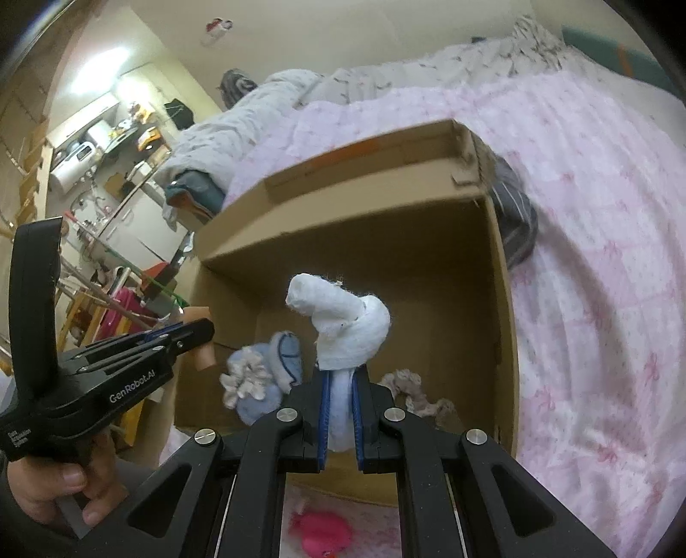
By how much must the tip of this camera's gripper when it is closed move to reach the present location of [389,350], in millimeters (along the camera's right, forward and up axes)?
(45, 112, -13)

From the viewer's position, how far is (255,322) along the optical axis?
0.328 metres

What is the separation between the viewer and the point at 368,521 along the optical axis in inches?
6.42

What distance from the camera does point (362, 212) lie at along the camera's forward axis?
0.584 feet

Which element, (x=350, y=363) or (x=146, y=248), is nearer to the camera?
(x=350, y=363)

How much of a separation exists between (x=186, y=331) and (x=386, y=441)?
0.161 meters

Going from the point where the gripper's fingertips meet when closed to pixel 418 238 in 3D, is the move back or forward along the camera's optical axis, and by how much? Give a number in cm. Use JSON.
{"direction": "forward", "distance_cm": 6.4}

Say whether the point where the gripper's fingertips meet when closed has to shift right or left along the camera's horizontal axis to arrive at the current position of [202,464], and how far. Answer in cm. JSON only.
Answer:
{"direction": "left", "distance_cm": 3.8}

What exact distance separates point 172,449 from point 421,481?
423mm

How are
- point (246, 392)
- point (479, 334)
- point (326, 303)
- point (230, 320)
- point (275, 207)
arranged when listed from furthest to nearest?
point (275, 207) → point (230, 320) → point (246, 392) → point (479, 334) → point (326, 303)

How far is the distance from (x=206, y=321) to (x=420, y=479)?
0.616ft

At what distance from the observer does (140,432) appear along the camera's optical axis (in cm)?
115.7

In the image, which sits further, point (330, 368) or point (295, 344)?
point (295, 344)

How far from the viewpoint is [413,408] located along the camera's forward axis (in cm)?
20.3

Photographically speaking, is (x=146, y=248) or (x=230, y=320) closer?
(x=230, y=320)

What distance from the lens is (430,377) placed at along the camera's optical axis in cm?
21.3

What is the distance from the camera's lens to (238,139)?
1.888ft

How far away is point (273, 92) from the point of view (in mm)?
770

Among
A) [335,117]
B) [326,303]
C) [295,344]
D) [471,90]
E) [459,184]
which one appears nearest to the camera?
[326,303]

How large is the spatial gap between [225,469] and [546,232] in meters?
0.329

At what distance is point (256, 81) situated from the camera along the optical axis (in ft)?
2.985

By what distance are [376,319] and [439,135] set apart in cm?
27.5

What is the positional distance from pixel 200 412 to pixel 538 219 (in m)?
0.428

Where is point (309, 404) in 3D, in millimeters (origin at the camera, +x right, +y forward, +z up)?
(-11, 86, -37)

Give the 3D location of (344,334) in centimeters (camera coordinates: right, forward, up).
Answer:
(0.2, 10.5, -1.5)

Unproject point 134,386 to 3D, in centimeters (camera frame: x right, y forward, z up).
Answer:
(-9.5, 8.9, -4.1)

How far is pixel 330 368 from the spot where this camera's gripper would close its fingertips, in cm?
2.5
